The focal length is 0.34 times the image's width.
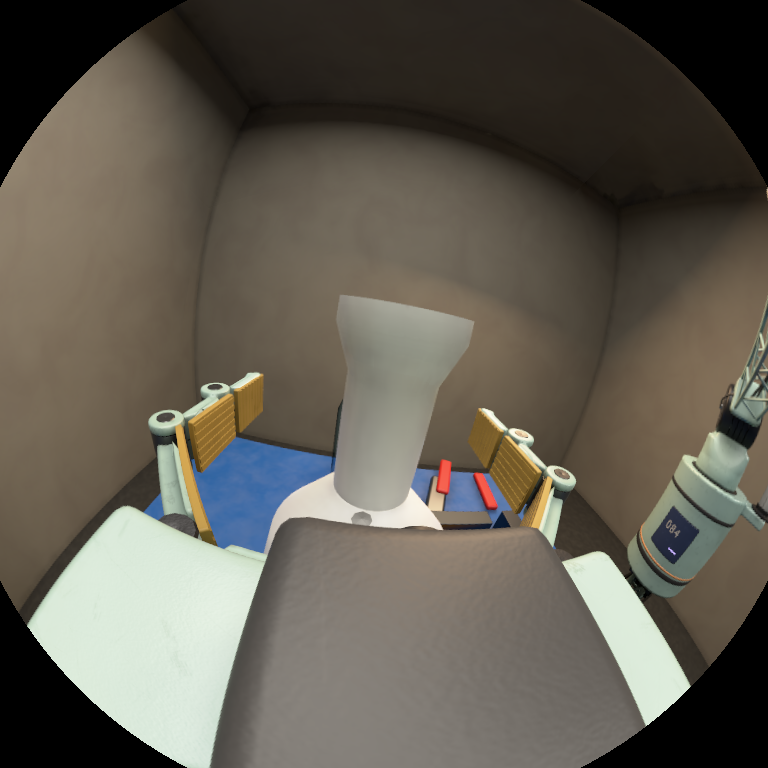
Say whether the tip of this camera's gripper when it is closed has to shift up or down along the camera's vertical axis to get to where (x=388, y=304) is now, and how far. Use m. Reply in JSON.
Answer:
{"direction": "up", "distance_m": 0.046}

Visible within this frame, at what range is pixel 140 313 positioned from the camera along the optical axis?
101.1 cm

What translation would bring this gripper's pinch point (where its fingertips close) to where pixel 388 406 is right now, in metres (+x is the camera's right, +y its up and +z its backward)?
(0.013, 0.013, 0.109)

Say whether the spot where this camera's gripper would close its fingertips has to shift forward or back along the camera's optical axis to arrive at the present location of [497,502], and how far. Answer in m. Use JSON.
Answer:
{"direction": "forward", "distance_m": 0.415}

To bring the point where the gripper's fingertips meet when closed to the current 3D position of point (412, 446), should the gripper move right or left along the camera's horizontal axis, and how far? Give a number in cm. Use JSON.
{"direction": "right", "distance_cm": 2.3}

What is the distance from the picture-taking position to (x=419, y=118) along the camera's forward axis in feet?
3.979

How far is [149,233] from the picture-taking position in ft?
2.859

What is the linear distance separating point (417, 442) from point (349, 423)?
2.9 cm

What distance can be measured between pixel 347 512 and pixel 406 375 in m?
0.071

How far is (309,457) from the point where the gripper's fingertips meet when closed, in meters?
0.553

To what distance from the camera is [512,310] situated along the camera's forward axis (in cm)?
169.8

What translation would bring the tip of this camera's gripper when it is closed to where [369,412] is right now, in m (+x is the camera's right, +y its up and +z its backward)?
(0.006, 0.010, 0.106)

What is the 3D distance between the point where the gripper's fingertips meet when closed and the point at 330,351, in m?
1.600

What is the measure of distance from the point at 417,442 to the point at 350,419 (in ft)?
0.096

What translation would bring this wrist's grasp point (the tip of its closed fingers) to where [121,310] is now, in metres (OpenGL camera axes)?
(-1.408, 0.418, -0.645)

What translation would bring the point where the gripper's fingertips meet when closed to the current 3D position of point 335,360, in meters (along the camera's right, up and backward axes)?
(-0.323, 0.183, -1.561)

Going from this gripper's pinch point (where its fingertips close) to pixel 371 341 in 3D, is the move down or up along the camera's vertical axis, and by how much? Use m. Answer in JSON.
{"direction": "up", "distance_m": 0.035}

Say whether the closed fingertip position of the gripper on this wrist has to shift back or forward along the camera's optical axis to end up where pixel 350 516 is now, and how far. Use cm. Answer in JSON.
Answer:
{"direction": "back", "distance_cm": 9.5}

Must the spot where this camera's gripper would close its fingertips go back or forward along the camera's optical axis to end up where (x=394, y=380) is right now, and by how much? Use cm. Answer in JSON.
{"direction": "back", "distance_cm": 11.3}

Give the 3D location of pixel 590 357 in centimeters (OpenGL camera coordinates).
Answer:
(186.9, 24.0, -182.8)
